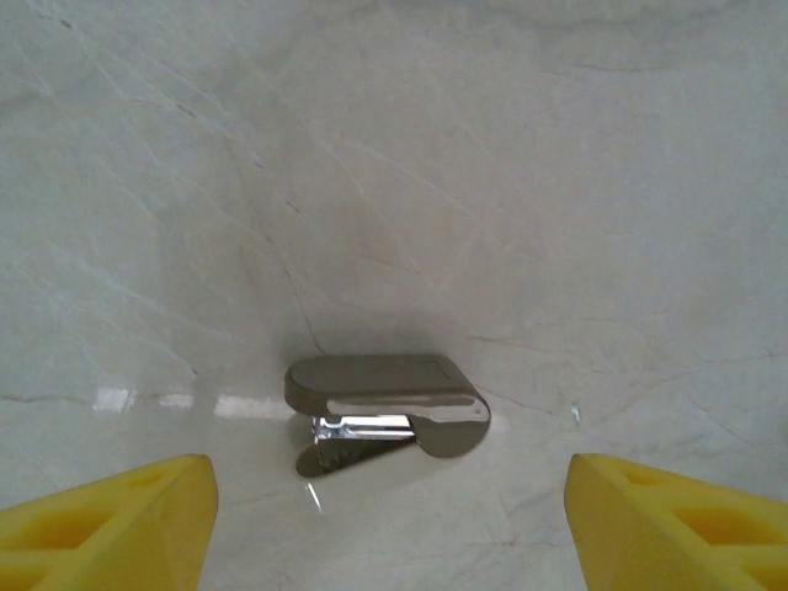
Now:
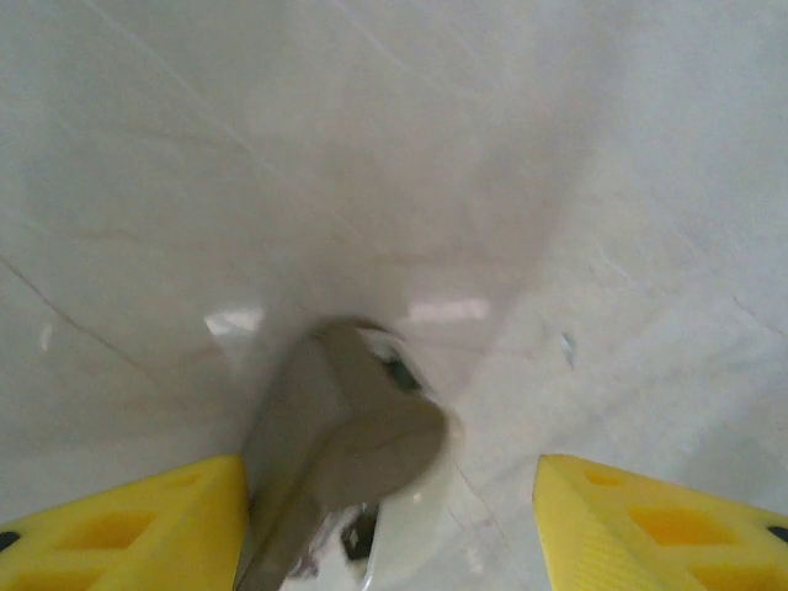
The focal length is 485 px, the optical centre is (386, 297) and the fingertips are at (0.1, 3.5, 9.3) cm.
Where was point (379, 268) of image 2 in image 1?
[468, 343]
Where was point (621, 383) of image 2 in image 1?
[612, 447]
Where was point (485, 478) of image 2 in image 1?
[515, 503]
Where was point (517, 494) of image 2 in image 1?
[536, 521]
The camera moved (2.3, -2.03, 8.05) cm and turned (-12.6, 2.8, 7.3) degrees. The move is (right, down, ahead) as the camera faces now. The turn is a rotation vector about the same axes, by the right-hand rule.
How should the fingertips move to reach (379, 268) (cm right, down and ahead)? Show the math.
Same point in image 1: (468, 343)
Lens distortion: small
Corrected for the turn = (468, 343) rotated by (12.6, -2.8, -7.3) degrees = (443, 227)
Disparity in x = 443 − 379 = 64 px
Pixels from centre = 443 − 386 = 57 px
Depth = (focal length × move right − pixels from centre × move ahead) / disparity = (485 × 2.3 − 57 × 8.05) / 64 = (1115.5 − 458.85) / 64 = 656.65 / 64 = 10.3 cm
Right of the camera = (x − centre x) × depth / focal length = (379 − 386) × 10.3 / 485 = -0.1 cm
Down from the camera = (y − centre y) × depth / focal length = (268 − 297) × 10.3 / 485 = -0.6 cm
Offset = (right, down, depth) − fingertips = (-0.1, -0.6, 10.3) − (0.1, 3.5, 9.3) = (-0.2, -4.1, 1.0) cm
Between the fingers? no
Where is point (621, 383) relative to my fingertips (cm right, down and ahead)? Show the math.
Same point in image 1: (612, 447)
Lens distortion: small
Corrected for the turn = (612, 447) rotated by (12.6, -2.8, -7.3) degrees = (586, 308)
Disparity in y = 308 − 383 = -75 px
Pixels from centre = 308 − 297 = 11 px
Depth = (focal length × move down − pixels from centre × move ahead) / disparity = (485 × (-2.03) − 11 × 8.05) / (-75) = (-984.55 − 88.55) / (-75) = -1073.1 / (-75) = 14.3 cm
Right of the camera = (x − centre x) × depth / focal length = (621 − 386) × 14.3 / 485 = 6.9 cm
Down from the camera = (y − centre y) × depth / focal length = (383 − 297) × 14.3 / 485 = 2.5 cm
Offset = (right, down, depth) − fingertips = (6.9, 2.5, 14.3) − (0.1, 3.5, 9.3) = (6.8, -1.0, 5.0) cm
Between the fingers? no
